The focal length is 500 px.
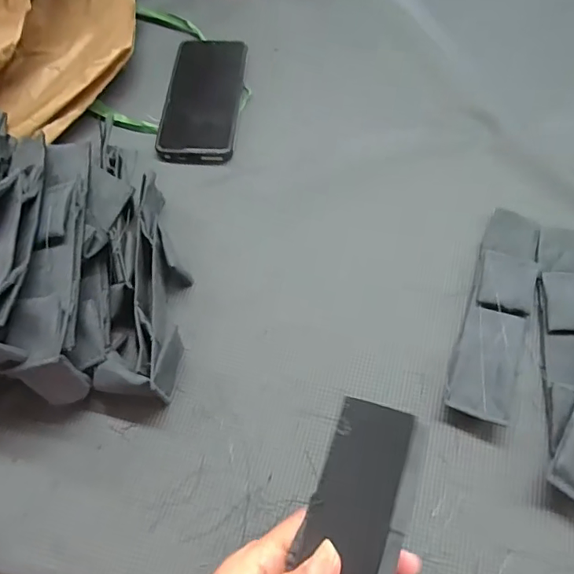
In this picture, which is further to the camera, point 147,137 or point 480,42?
point 480,42

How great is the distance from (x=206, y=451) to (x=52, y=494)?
0.117m

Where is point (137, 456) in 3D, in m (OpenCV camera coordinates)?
(-0.112, 0.127, 0.373)

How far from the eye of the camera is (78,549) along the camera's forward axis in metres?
0.349

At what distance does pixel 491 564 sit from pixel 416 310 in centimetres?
25.7

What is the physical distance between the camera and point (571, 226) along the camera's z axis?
1.512 feet

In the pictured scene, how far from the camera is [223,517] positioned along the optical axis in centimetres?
35.4

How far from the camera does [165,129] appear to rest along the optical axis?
1.661 feet

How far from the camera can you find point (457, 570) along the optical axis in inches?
13.35

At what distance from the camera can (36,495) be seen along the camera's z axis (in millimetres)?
366

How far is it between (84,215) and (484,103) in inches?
16.67

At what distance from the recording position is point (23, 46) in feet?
1.851

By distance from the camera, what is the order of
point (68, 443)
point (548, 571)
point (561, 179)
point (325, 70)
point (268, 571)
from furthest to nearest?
point (325, 70), point (561, 179), point (68, 443), point (548, 571), point (268, 571)

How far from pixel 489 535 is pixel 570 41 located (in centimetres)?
56.1

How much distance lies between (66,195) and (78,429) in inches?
7.13

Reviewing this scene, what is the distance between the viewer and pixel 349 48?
57.1 cm

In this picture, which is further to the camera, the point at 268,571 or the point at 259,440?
the point at 259,440

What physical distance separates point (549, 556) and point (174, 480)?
0.874 feet

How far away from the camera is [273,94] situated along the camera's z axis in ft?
1.776

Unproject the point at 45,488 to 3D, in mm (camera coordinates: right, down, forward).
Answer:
(-179, 150, 369)

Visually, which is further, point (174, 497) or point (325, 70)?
point (325, 70)

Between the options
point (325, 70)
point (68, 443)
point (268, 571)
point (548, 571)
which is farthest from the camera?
point (325, 70)

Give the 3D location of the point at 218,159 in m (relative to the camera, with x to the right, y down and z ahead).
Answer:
(-0.069, -0.128, 0.496)
